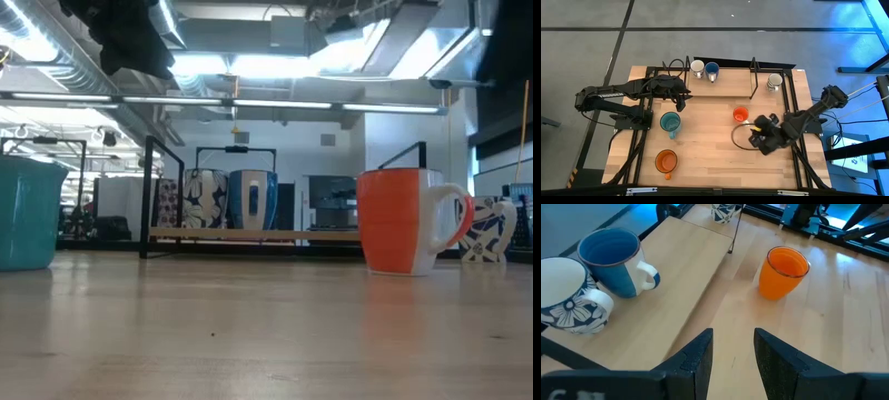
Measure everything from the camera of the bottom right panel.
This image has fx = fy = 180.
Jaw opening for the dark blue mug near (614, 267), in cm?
8.1
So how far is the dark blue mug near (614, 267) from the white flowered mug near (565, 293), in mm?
68
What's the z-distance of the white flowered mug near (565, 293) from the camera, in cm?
22.2
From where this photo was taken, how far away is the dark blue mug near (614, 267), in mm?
249
